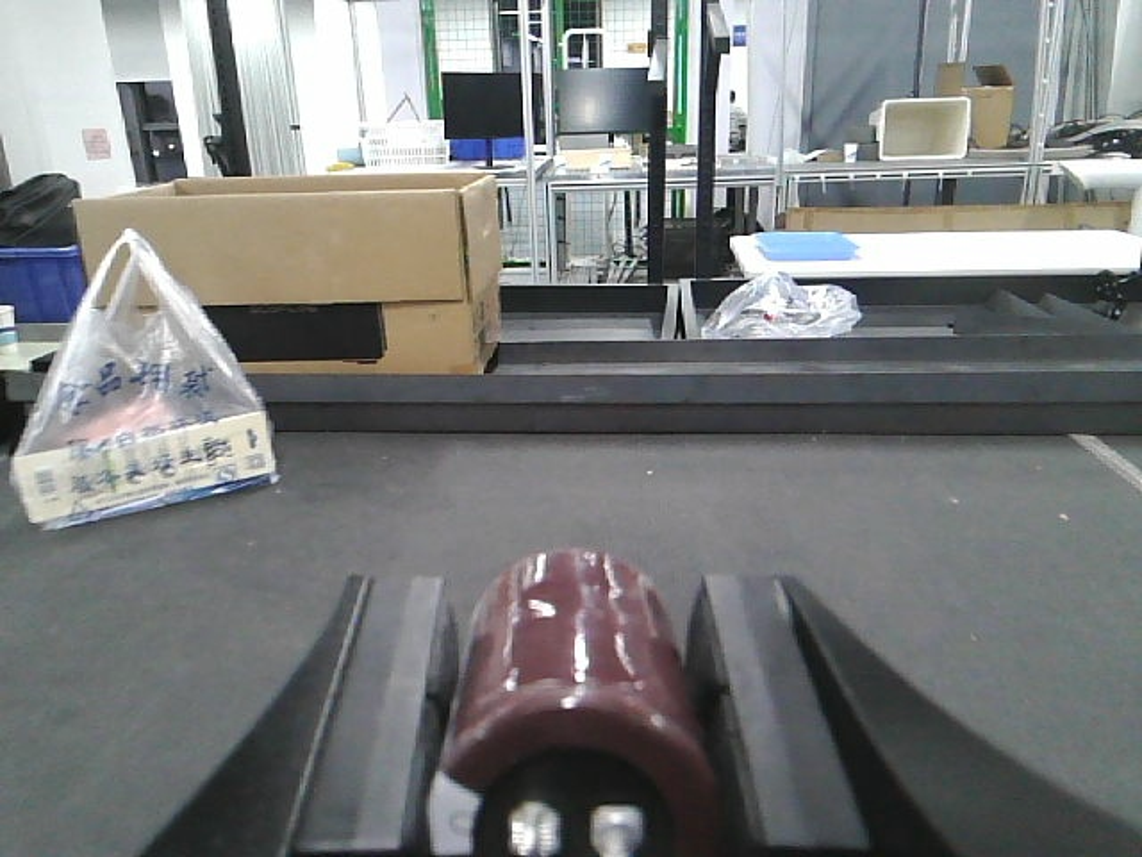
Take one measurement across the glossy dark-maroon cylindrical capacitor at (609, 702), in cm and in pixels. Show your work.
Actual size ~ 2.5 cm
Edges: (455, 702), (693, 702)
Size in pixels = 693 - 455 = 238 px
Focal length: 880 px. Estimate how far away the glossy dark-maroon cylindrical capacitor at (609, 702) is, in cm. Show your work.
Distance from the camera = focal length * actual size / size in pixels = 880 * 2.5 / 238 = 9.2 cm
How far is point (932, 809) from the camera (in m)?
0.068
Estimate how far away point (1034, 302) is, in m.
1.797
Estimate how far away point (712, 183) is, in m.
1.883
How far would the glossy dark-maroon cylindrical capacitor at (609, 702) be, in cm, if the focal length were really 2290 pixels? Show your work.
Distance from the camera = focal length * actual size / size in pixels = 2290 * 2.5 / 238 = 24.1 cm
